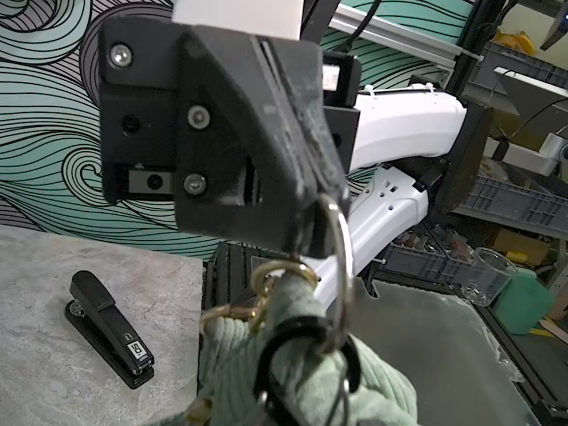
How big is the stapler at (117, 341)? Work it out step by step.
Actual span ~ 15.0 cm
Opposite edges: (70, 283), (149, 380)
Apparent span = sqrt((149 - 70)**2 + (380 - 283)**2) = 125 px
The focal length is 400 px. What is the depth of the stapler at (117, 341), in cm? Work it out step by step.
Depth = focal length * actual span / apparent span = 400 * 15.0 / 125 = 48.0 cm
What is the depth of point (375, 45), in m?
0.612
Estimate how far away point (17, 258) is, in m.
0.577
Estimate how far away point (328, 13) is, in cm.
25.1
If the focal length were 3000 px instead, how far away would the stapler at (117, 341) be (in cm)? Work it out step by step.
Depth = focal length * actual span / apparent span = 3000 * 15.0 / 125 = 360.0 cm
